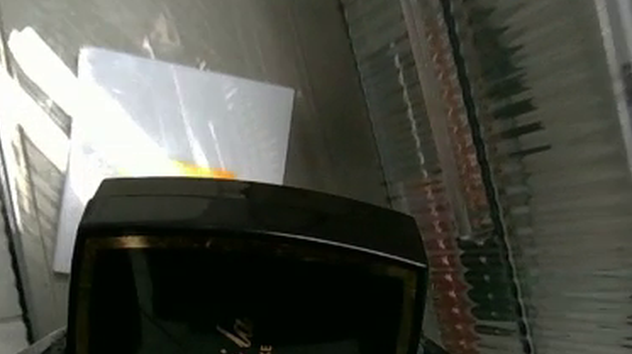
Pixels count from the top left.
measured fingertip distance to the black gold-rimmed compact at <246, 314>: 3cm
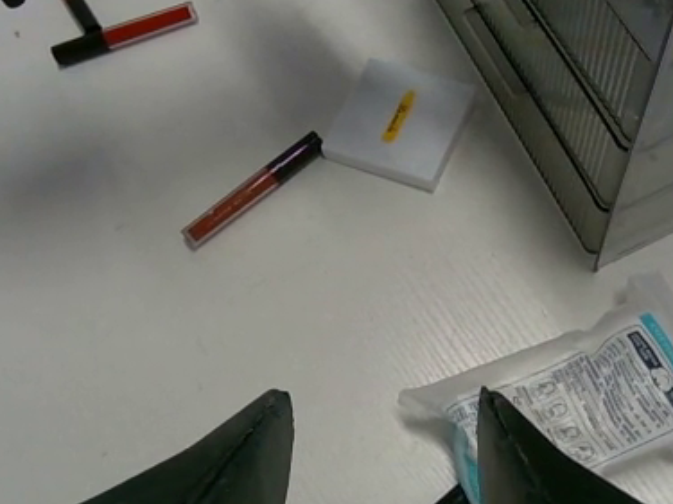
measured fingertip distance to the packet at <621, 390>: 21cm
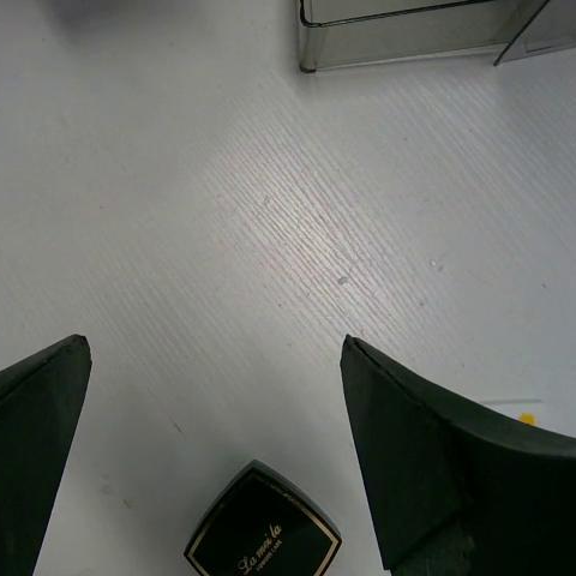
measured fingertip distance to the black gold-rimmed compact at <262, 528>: 15cm
